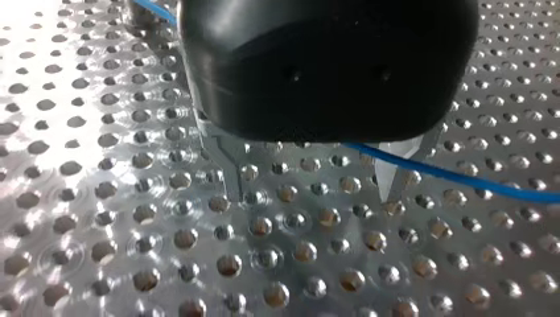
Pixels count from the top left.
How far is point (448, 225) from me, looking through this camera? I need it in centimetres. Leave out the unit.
16.4
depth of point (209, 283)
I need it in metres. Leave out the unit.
0.141
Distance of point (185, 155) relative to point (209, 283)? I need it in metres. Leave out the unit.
0.062
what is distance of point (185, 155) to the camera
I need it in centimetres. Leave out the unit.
17.7
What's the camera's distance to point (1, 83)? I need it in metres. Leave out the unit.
0.197
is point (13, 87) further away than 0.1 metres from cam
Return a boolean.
true
